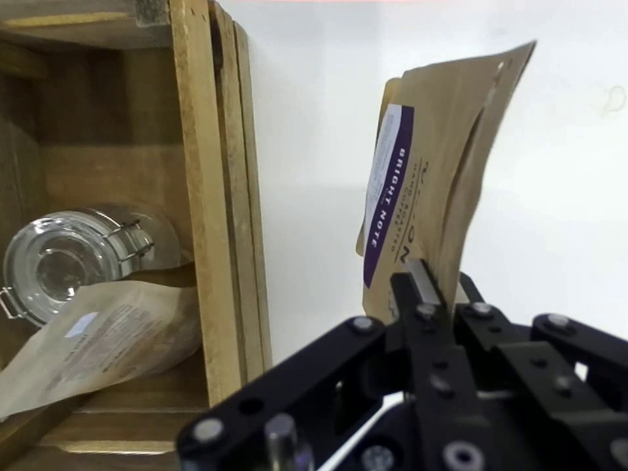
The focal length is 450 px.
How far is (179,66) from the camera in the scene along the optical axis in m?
0.28

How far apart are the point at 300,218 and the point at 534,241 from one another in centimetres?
21.9

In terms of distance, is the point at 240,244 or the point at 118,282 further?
the point at 240,244

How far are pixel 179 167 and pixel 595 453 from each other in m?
0.41

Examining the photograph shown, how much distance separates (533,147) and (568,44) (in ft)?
0.30

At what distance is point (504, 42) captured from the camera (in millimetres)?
381

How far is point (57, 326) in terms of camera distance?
0.877 feet

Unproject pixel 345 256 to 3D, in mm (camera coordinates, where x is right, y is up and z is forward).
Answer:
(30, -20, 429)

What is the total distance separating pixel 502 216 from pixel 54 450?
1.438 ft

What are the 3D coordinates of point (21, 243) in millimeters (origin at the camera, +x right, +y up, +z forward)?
(-220, -6, 351)

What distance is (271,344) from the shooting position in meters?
0.45

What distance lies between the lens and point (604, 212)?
0.39 m

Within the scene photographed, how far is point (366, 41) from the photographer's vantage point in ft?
1.30

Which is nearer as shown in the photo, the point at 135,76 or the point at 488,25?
the point at 488,25

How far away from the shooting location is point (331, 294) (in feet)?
1.43

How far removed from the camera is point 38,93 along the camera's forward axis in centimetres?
43.9

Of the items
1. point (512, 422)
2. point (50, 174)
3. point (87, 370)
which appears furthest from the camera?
point (50, 174)

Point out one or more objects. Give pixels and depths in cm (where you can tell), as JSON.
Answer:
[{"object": "counter", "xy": [589, 195], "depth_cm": 39.1}, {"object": "wooden box", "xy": [210, 195], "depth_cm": 30.7}, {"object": "Bright Note bag", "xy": [436, 170]}, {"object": "glass jar", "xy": [69, 261]}]
